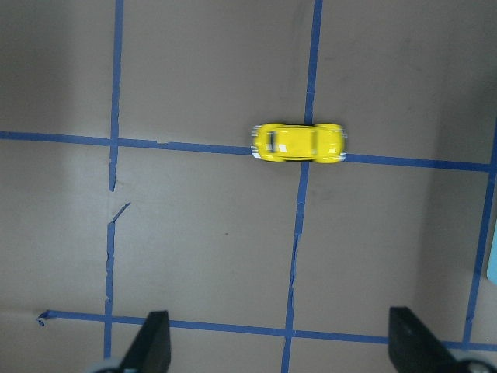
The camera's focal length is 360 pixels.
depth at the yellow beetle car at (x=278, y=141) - 43.6 cm
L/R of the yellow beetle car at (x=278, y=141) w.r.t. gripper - Right
